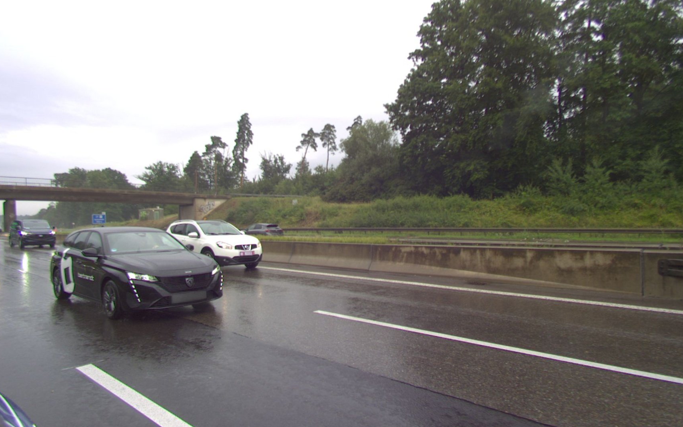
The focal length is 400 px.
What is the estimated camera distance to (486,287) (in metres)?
9.57

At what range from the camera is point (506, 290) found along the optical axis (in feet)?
30.8

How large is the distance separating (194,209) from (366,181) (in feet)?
98.8

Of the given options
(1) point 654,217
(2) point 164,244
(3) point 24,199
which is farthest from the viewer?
(3) point 24,199

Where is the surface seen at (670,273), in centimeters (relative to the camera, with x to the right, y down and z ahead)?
(608, 108, 753)

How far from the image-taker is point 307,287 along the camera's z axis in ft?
45.6

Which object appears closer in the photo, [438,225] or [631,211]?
[631,211]

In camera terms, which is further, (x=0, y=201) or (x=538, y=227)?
(x=0, y=201)

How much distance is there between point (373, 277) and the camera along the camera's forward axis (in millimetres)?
11487

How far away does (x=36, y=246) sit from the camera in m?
27.5

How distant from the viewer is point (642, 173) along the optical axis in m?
36.3

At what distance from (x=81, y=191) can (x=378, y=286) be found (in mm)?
55802

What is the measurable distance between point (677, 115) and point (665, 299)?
134ft

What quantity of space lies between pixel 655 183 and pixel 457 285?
28.8m

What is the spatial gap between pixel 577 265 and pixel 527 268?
100 cm

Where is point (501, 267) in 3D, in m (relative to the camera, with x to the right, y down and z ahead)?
(3.79, 1.23, 9.55)

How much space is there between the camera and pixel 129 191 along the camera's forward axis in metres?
58.3

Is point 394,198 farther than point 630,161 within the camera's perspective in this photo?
Yes

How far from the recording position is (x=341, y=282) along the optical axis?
41.8 ft

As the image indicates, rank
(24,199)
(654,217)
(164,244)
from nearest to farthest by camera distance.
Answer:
(164,244) < (654,217) < (24,199)

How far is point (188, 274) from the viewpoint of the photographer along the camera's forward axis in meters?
6.99

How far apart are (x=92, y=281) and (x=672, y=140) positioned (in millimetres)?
46619

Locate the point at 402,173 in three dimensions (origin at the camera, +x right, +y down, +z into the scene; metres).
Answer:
(9.01, -5.68, 58.72)
